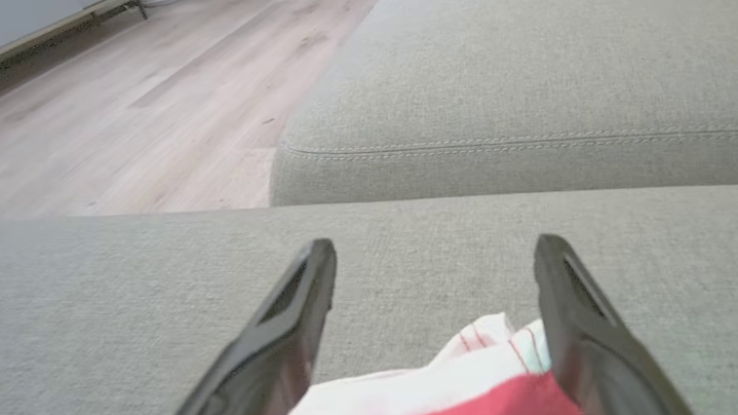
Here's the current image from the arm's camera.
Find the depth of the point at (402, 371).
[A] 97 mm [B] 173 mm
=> B
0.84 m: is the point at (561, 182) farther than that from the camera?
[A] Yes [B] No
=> B
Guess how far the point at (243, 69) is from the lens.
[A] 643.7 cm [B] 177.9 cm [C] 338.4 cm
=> B
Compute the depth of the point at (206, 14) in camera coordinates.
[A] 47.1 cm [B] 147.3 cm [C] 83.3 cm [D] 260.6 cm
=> D
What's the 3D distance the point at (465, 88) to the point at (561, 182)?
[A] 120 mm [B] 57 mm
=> A
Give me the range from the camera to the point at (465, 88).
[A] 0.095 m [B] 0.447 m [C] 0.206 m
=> B
